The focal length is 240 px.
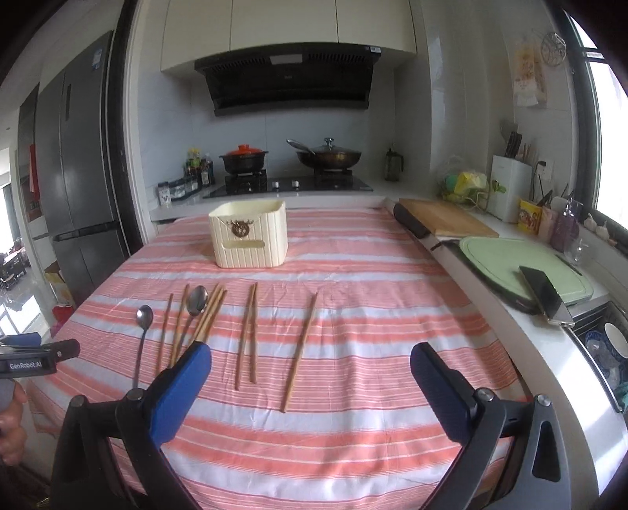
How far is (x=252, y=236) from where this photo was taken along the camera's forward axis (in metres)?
0.49

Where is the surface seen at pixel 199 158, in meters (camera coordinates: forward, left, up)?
(1.228, 0.661, 0.680)

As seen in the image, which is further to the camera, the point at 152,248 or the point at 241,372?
the point at 152,248

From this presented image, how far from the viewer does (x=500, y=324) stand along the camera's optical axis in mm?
285

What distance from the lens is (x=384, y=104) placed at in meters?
1.16

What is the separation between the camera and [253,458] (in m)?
0.18

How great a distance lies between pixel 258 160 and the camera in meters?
1.08

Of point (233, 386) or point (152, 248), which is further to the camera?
point (152, 248)

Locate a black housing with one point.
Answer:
(29, 362)

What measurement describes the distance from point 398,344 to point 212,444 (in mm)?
277

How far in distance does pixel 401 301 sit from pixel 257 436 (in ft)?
1.05

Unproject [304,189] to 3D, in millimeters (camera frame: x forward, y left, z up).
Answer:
(995, 24, 350)

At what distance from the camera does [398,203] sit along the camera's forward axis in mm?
773

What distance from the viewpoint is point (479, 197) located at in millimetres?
744

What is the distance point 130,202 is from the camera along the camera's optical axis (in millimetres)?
804

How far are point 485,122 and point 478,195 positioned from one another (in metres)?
0.33

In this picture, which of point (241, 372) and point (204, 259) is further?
point (204, 259)

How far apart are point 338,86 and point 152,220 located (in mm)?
1166
